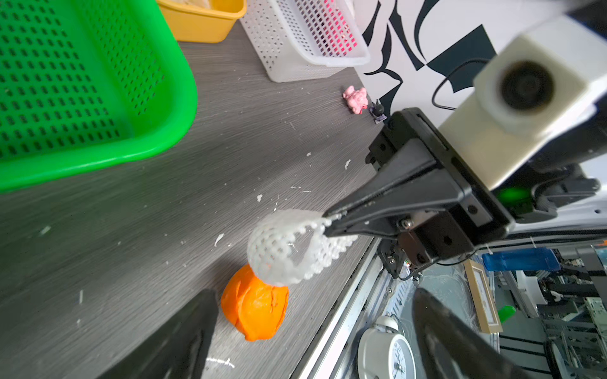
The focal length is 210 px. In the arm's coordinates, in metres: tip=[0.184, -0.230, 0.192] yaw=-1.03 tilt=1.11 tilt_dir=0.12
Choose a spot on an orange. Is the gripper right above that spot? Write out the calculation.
Orange: pixel (254, 302)
Spot straight below the gripper: (201, 302)
Error right in the picture ≈ 0.031 m
Error up in the picture ≈ 0.000 m
Picture right, in the arm's axes = (cos(yaw), sin(yaw)) = (cos(-1.03), sin(-1.03)) = (0.515, -0.857)
Picture up, in the arm's axes = (-sin(yaw), cos(yaw)) = (0.857, 0.515)
Move = error right × picture right + error up × picture up = 0.031 × (0.515, -0.857) + 0.000 × (0.857, 0.515) = (0.016, -0.027) m
Target = tip + move = (0.184, -0.230) + (0.016, -0.027) = (0.200, -0.257) m
Distance to move = √(0.016² + (-0.027)²) = 0.031 m
Lined up (within 0.02 m)? 0.031 ≥ 0.02, so no
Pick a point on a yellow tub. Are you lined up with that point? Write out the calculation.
Yellow tub: pixel (197, 24)
Spot straight below the gripper: (201, 302)
Error right in the picture ≈ -0.085 m
Error up in the picture ≈ 0.298 m
Picture right, in the arm's axes = (cos(yaw), sin(yaw)) = (cos(-1.03), sin(-1.03)) = (0.515, -0.857)
Picture up, in the arm's axes = (-sin(yaw), cos(yaw)) = (0.857, 0.515)
Move = error right × picture right + error up × picture up = -0.085 × (0.515, -0.857) + 0.298 × (0.857, 0.515) = (0.212, 0.226) m
Target = tip + move = (0.184, -0.230) + (0.212, 0.226) = (0.396, -0.004) m
Distance to move = √(0.212² + 0.226²) = 0.310 m
Lined up (within 0.02 m)? 0.310 ≥ 0.02, so no
